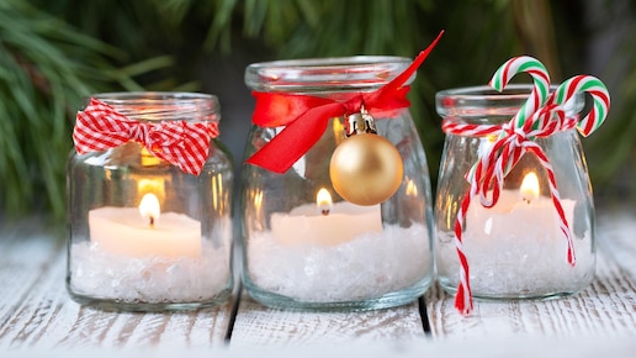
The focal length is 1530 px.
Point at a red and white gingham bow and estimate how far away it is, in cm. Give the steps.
Location: (146, 133)
Opposite edges: (75, 124), (207, 147)
Apparent size = √((207 − 75)² + (147 − 124)²) = 134 px
True size ≈ 4.6 cm
Distance = focal length × true size ÷ apparent size = 1530 × 4.6 ÷ 134 = 52.5 cm
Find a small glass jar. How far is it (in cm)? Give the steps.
Location: (333, 227)
Opposite edges: (326, 59), (340, 309)
Apparent size = √((340 − 326)² + (309 − 59)²) = 250 px
True size ≈ 8.5 cm
Distance = focal length × true size ÷ apparent size = 1530 × 8.5 ÷ 250 = 52.0 cm
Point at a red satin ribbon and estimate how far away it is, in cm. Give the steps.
Location: (318, 115)
Opposite edges: (247, 159), (441, 33)
Apparent size = √((441 − 247)² + (159 − 33)²) = 231 px
True size ≈ 7.9 cm
Distance = focal length × true size ÷ apparent size = 1530 × 7.9 ÷ 231 = 52.3 cm
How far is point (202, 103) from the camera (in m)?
0.540
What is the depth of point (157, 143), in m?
0.523
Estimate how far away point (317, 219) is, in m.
0.517
